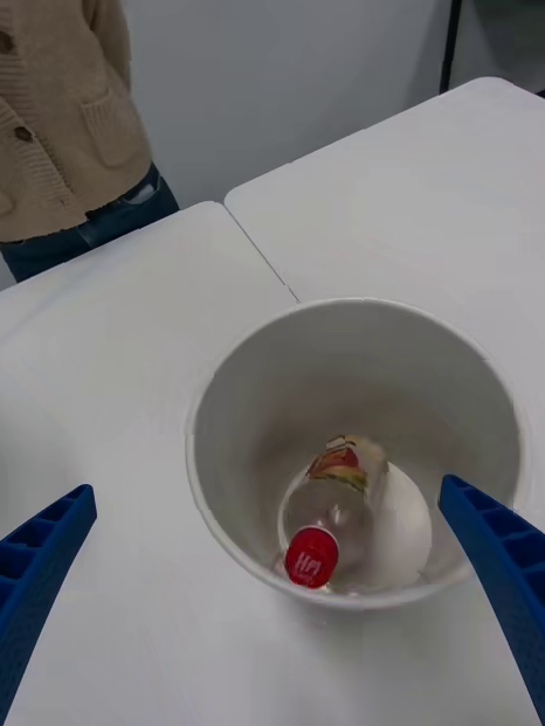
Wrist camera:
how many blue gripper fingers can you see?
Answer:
two fingers
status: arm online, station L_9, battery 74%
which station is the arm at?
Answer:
The arm is at station L_9.
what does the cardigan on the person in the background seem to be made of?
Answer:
It looks like a knitted fabric, maybe wool.
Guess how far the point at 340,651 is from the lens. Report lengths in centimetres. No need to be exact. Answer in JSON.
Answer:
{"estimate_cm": 41}
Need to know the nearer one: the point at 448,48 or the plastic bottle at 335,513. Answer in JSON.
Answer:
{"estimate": "plastic bottle at 335,513"}
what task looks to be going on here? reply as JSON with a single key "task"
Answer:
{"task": "picking up or dropping off an item at a round container"}
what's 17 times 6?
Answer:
it's 102
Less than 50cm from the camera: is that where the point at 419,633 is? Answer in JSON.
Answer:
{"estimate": true}
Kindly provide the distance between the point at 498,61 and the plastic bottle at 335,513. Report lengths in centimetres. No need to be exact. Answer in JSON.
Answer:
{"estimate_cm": 210}
